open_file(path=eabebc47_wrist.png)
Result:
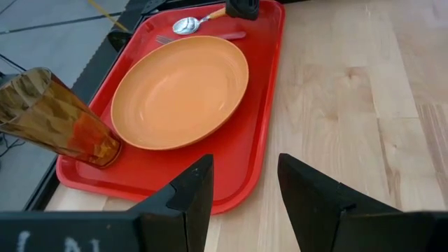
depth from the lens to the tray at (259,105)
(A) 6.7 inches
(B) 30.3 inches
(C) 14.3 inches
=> (C) 14.3 inches
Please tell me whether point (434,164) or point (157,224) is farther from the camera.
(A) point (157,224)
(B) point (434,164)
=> (B) point (434,164)
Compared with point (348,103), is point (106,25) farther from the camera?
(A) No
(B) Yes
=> (B) Yes
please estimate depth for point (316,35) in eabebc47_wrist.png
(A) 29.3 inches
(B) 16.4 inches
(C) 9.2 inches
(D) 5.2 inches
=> (B) 16.4 inches
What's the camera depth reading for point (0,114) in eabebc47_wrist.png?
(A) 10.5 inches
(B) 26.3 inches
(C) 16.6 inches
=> (A) 10.5 inches
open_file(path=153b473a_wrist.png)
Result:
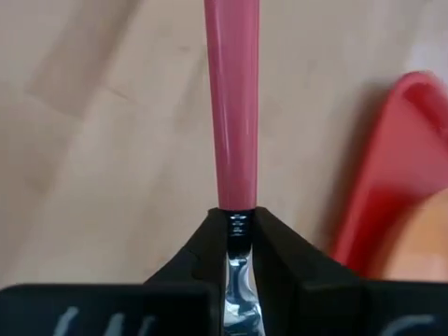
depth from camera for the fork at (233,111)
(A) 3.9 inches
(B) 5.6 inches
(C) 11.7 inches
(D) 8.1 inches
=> (A) 3.9 inches
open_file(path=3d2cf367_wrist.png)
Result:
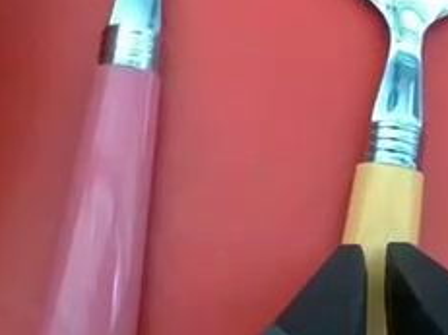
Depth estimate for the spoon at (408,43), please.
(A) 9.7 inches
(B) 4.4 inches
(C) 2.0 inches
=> (B) 4.4 inches
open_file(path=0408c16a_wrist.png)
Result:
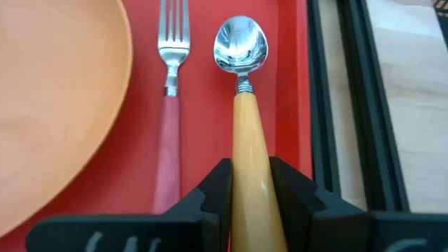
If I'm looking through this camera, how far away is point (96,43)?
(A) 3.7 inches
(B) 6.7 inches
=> (B) 6.7 inches
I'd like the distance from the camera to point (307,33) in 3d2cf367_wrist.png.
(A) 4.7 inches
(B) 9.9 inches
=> (A) 4.7 inches
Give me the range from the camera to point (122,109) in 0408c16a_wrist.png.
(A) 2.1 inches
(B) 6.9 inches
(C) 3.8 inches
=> (B) 6.9 inches
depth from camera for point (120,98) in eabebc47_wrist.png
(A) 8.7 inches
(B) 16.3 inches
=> (B) 16.3 inches
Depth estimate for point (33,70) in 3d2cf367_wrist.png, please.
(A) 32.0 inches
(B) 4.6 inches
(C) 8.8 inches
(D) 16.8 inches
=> (B) 4.6 inches
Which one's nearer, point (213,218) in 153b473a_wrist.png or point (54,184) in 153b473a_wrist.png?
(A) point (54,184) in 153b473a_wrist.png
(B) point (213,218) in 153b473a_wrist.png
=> (B) point (213,218) in 153b473a_wrist.png
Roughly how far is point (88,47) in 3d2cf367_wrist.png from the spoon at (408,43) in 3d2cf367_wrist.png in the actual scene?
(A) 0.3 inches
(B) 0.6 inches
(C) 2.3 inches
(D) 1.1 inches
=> (C) 2.3 inches
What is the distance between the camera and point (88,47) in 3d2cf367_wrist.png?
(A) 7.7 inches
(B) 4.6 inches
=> (B) 4.6 inches
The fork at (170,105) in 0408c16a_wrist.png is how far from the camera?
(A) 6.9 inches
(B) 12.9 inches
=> (A) 6.9 inches
